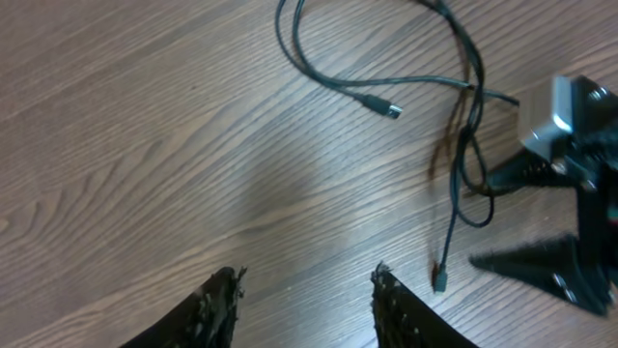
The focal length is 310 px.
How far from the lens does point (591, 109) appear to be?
0.539 feet

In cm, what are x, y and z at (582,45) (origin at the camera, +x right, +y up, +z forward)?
(28.6, 13.4, 32.6)

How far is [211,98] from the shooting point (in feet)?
1.070

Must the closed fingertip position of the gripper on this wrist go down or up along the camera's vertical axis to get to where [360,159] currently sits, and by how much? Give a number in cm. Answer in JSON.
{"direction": "up", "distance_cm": 5.0}

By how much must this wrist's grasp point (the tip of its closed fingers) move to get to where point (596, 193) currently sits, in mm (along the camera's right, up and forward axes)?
(170, 22, 88)

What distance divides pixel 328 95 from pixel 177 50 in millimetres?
164

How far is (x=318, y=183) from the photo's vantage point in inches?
13.08

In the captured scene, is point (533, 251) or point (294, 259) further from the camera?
point (294, 259)

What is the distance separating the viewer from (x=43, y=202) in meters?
0.332

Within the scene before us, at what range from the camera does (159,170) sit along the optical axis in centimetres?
33.0

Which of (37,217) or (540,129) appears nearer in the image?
(540,129)

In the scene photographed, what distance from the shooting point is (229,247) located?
13.22 inches

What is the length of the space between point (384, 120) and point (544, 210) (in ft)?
0.655

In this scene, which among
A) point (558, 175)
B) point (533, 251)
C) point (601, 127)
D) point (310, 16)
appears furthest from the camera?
point (310, 16)

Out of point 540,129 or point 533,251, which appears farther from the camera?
point 533,251

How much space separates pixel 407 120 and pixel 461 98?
0.061 meters

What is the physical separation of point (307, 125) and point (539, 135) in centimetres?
20.6

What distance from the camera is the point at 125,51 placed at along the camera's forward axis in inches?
12.72

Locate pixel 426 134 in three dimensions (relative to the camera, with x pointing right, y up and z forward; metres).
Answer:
(0.122, 0.042, 0.330)

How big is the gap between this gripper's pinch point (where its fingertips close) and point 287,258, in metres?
0.249

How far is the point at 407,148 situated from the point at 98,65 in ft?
1.100

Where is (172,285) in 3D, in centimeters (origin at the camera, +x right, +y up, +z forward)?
(-14.9, -12.0, 33.8)

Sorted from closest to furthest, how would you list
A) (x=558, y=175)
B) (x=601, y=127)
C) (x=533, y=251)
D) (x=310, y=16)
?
(x=601, y=127), (x=533, y=251), (x=558, y=175), (x=310, y=16)

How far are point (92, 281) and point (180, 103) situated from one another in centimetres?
21.5

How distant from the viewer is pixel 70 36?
32.2 centimetres

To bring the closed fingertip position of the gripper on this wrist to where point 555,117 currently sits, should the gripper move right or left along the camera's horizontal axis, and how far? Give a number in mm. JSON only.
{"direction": "right", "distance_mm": 129}

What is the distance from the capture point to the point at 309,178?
1.089 feet
